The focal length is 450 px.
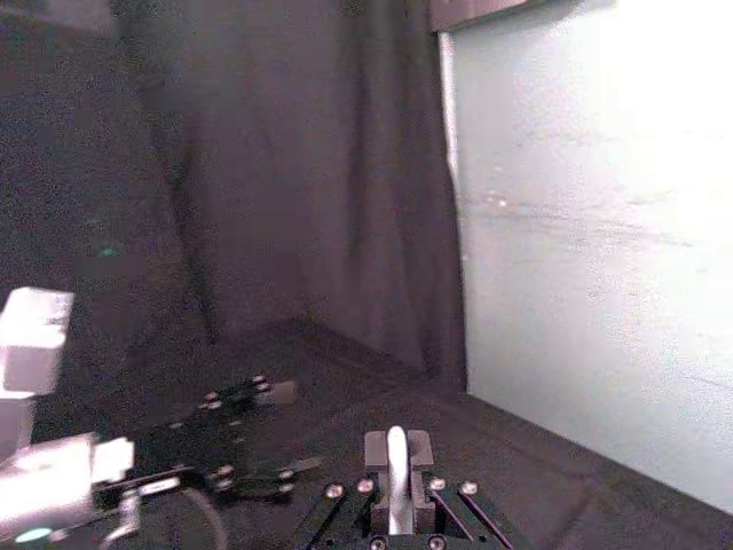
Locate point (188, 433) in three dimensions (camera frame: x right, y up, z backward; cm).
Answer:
(-13.4, -12.0, -34.0)

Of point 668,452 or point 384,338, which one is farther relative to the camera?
point 384,338

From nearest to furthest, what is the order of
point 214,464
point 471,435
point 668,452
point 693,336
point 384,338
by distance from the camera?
1. point 214,464
2. point 471,435
3. point 693,336
4. point 668,452
5. point 384,338

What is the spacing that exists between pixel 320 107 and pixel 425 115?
7.37 inches

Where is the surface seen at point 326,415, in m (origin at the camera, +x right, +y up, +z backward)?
(-0.048, -0.172, -0.555)

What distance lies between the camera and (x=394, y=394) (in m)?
0.58

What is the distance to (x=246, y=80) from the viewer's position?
712mm

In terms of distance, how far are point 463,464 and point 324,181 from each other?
53.7 cm

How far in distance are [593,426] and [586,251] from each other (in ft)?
1.04

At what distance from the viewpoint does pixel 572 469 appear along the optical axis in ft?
1.39

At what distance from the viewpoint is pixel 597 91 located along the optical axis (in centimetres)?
63.1

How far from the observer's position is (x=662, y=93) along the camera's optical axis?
573mm

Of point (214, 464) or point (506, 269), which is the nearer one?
point (214, 464)

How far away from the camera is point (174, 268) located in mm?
732

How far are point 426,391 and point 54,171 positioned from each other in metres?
0.58

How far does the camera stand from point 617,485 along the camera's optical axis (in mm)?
400

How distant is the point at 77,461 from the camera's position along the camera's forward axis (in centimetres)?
29.5

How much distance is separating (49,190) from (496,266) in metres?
0.72

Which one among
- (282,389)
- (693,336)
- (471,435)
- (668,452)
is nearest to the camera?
(282,389)

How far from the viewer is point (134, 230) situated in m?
0.68

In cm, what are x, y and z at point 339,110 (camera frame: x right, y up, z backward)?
(-4.6, 28.6, -78.0)

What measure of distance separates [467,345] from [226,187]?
57.6cm

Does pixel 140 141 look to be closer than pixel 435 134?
Yes
